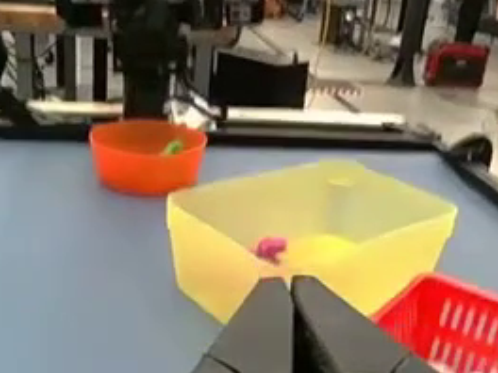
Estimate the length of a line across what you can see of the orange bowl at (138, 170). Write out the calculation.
Real size ≈ 10.5 cm
Edge pixels: (93, 157), (202, 157)
Size in the image = 202 − 93 = 109 px
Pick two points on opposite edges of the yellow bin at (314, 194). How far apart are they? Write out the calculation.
Real size ≈ 19.4 cm
Edge pixels: (173, 246), (452, 232)
Size in the image = √((452 − 173)² + (246 − 232)²) = 279 px
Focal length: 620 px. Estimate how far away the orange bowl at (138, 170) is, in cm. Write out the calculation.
Depth = focal length × real size ÷ size in the image = 620 × 10.5 ÷ 109 = 59.7 cm
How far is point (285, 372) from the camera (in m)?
0.072
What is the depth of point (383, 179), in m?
0.491
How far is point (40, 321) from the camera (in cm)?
38.6
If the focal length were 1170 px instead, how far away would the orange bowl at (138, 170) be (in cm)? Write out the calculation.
Depth = focal length × real size ÷ size in the image = 1170 × 10.5 ÷ 109 = 112.7 cm
